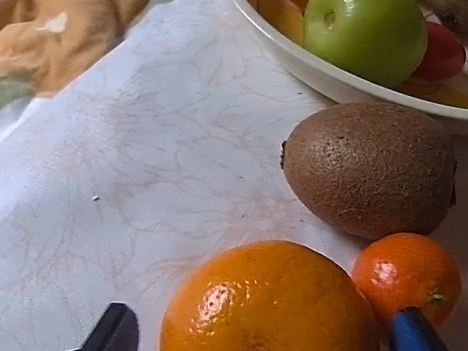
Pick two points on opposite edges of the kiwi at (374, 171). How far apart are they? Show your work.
Physical size: about 6.0 cm
Opposite edges: (283, 171), (454, 171)
Size in pixels = 454 - 283 = 171 px
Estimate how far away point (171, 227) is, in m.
0.157
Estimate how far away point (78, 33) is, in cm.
46.0
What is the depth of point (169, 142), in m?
0.176
